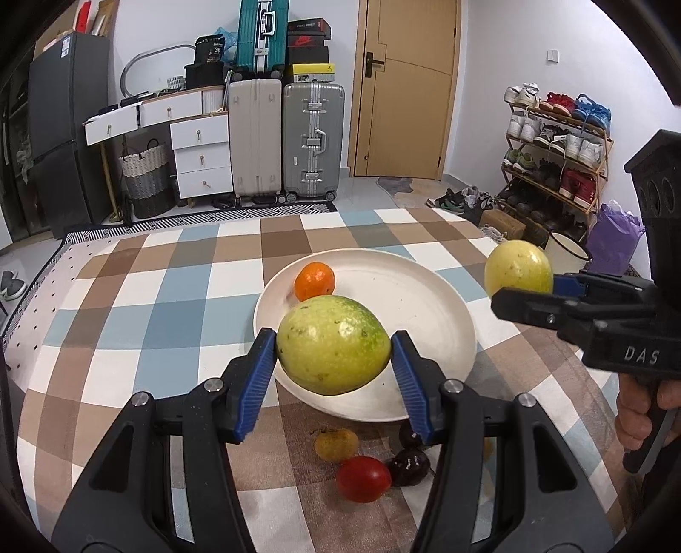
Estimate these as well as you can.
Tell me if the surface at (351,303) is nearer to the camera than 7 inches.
yep
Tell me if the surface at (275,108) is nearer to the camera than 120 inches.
yep
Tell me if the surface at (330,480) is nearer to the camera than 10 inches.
yep
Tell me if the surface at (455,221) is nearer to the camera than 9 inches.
nope
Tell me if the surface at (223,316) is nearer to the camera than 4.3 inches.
nope
